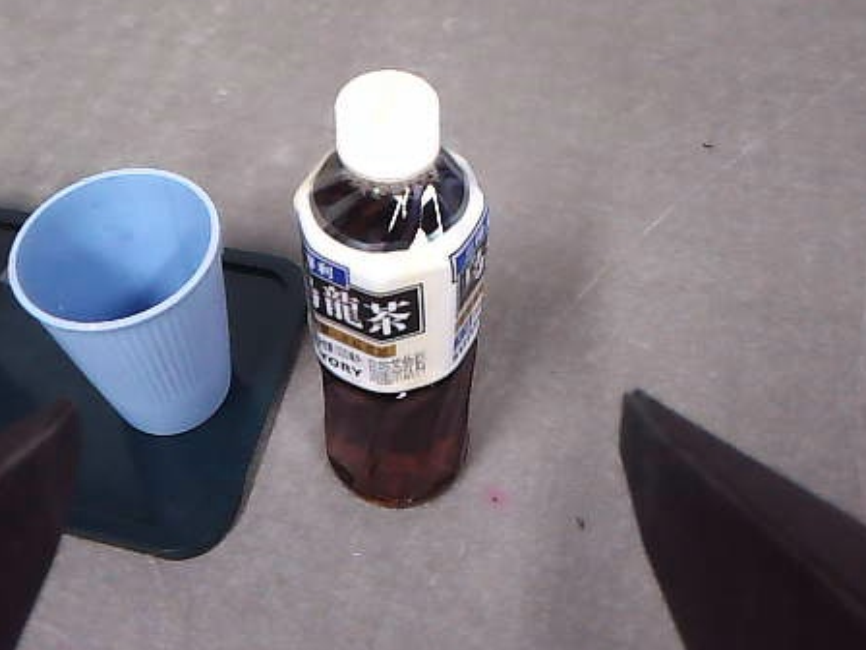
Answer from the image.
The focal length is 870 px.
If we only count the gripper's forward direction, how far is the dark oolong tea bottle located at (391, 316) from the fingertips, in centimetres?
13.9
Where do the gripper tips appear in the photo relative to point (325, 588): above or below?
above
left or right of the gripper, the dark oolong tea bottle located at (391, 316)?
right
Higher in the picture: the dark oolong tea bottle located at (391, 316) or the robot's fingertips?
the dark oolong tea bottle located at (391, 316)
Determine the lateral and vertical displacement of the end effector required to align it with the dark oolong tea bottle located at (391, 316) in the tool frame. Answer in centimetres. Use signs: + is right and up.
[1.2, -5.7]
